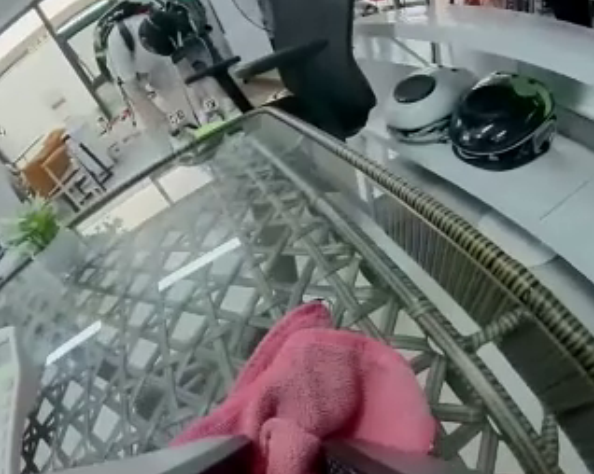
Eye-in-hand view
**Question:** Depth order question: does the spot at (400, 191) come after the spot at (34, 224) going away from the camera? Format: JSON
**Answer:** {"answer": false}

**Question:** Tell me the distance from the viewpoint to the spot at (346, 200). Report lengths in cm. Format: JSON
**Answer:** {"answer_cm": 22.9}

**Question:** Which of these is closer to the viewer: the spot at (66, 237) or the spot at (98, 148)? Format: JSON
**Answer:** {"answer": "spot at (66, 237)"}

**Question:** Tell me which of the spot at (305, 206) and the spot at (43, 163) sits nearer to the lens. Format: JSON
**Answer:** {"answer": "spot at (305, 206)"}

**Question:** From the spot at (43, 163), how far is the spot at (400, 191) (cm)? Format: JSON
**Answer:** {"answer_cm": 289.8}

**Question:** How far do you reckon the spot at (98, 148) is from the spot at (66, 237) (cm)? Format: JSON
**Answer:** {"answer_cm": 379.2}

